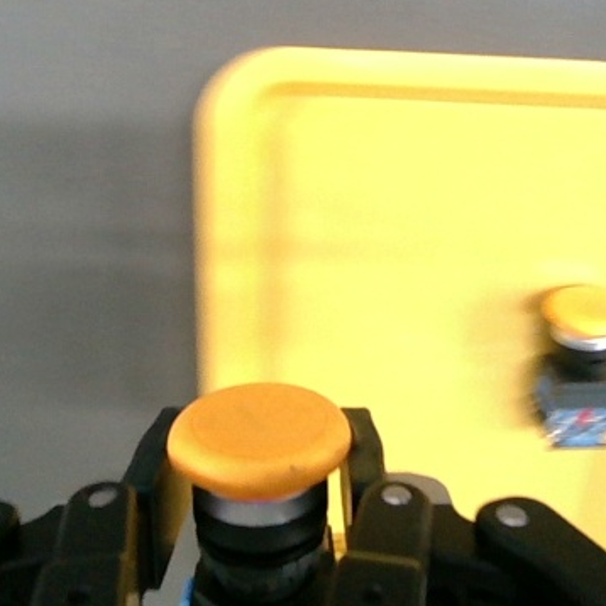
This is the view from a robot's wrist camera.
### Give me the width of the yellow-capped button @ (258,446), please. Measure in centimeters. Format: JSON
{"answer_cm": 4}

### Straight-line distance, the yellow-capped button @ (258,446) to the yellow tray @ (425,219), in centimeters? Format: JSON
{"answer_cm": 21}

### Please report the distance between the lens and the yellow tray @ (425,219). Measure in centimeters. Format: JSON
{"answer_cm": 32}

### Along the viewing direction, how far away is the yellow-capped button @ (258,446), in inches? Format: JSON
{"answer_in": 5}

